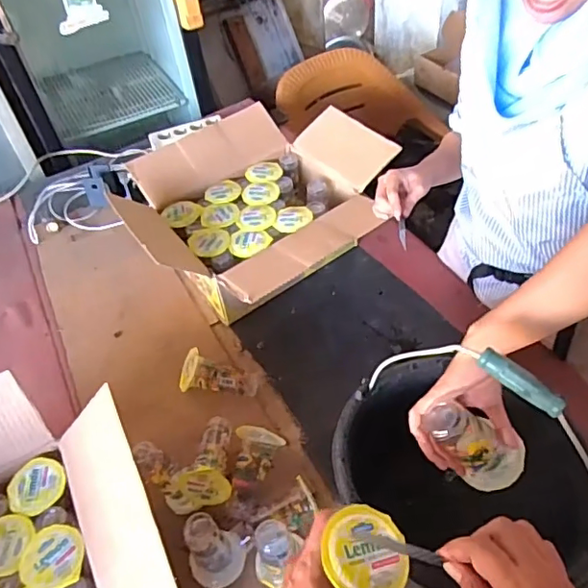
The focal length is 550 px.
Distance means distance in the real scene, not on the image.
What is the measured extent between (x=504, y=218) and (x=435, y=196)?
821 mm

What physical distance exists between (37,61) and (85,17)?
1.980 ft

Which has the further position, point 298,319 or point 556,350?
point 298,319

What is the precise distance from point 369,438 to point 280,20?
5.516 feet

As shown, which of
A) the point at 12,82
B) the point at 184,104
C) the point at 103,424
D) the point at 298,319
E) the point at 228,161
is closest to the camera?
the point at 103,424

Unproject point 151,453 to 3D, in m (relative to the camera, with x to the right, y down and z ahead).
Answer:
(-0.198, 0.220, 0.761)

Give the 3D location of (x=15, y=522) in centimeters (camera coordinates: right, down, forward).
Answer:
(-34.8, 28.5, 68.7)

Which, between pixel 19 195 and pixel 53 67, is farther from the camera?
pixel 53 67

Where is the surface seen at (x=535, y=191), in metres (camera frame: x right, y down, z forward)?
(0.321, -0.136, 0.731)

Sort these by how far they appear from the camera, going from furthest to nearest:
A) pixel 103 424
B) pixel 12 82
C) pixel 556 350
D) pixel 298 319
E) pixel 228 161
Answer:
1. pixel 12 82
2. pixel 228 161
3. pixel 298 319
4. pixel 556 350
5. pixel 103 424

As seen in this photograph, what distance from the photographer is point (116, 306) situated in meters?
1.101

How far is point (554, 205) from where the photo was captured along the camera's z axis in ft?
2.358

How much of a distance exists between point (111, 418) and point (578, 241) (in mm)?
566

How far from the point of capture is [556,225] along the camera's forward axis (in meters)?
0.734

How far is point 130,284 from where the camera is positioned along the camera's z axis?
1139 millimetres

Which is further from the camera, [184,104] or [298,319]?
[184,104]

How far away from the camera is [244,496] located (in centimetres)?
78.1

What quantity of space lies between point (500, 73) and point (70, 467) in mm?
759

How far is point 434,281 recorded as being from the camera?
1041 mm

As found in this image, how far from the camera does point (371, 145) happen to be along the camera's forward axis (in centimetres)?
107.5

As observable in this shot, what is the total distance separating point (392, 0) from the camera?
2419mm

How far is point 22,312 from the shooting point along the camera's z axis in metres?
1.094

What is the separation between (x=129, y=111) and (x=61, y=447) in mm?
1144
